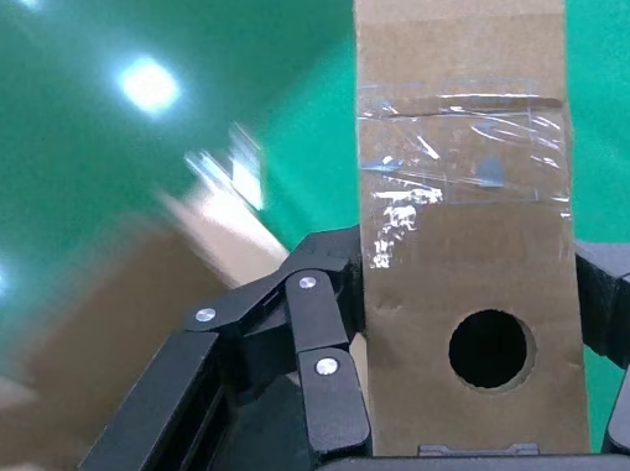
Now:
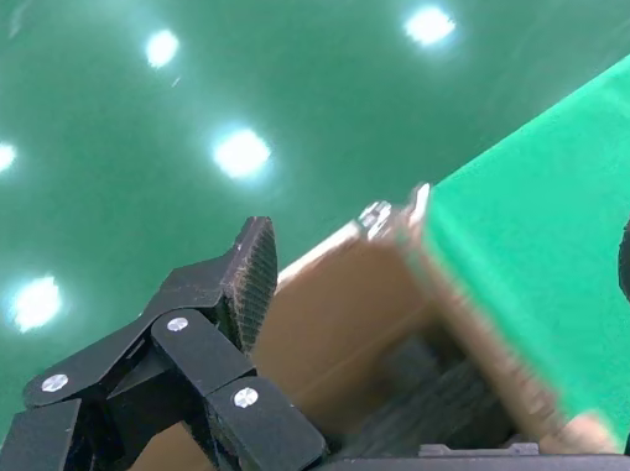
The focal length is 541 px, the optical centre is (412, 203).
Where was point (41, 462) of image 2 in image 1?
on the gripper
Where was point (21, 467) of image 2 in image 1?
on the gripper
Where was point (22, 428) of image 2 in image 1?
on the gripper
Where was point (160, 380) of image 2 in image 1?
on the gripper
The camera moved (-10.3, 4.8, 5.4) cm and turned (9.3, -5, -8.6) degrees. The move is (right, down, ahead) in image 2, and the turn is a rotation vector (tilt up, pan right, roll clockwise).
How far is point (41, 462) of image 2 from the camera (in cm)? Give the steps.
In image 1: it moves with the camera, so can't triangulate
Depth ≈ 7.6 cm
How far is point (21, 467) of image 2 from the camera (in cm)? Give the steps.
In image 1: it moves with the camera, so can't triangulate
Depth ≈ 7.5 cm
